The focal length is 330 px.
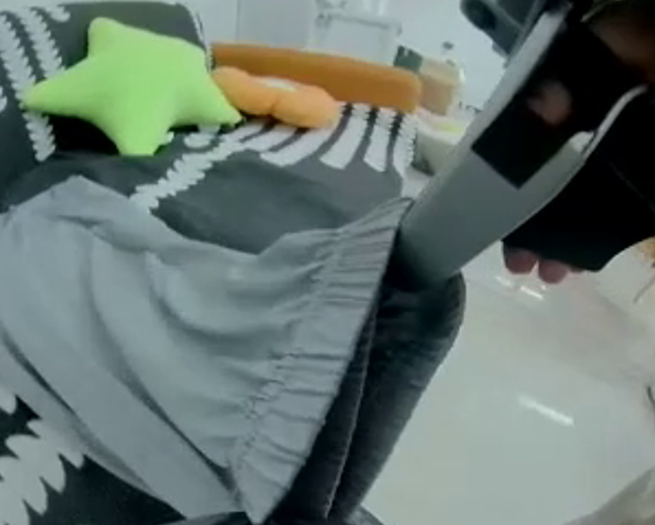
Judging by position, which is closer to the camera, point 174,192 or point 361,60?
point 174,192

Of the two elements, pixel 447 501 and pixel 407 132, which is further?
pixel 407 132

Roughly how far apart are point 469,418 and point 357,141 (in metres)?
0.667

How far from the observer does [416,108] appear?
87.0 centimetres

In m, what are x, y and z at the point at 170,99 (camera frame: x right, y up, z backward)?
(-0.249, 0.289, -0.524)

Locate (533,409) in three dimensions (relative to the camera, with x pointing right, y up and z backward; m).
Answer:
(0.561, -0.353, -0.791)

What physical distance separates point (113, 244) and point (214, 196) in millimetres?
147

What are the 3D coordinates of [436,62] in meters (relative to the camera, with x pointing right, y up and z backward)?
(1.354, 2.432, -3.993)

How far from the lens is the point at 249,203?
40.6 cm

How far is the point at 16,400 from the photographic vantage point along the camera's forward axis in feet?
0.462

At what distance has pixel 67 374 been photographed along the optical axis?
6.51 inches

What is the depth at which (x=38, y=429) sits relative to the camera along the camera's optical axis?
0.133 meters

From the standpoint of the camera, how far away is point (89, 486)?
12.2 centimetres

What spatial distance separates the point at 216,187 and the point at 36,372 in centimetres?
30.8

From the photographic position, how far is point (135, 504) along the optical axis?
12.6cm

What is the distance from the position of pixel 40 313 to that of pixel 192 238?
0.547ft

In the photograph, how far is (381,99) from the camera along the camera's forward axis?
87.0 cm

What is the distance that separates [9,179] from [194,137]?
0.307 m

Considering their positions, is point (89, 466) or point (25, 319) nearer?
point (89, 466)

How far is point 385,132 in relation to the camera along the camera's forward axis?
32.93 inches

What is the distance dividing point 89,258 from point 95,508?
0.223m

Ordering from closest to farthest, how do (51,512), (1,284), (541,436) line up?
(51,512)
(1,284)
(541,436)

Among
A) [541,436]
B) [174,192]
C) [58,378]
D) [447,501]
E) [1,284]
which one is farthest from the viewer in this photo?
[541,436]
